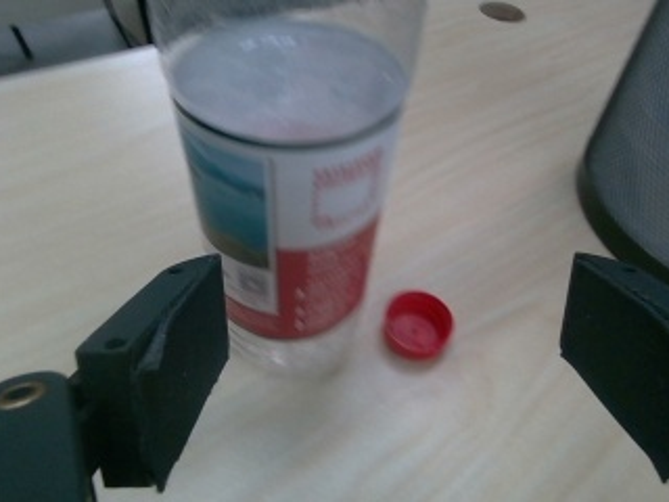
is the round red plastic cap thinner than 4.4 centimetres across
Yes
Q: distance between the bottle at (287, 70) and the round red plastic cap at (417, 314)? Use cm.
14.8
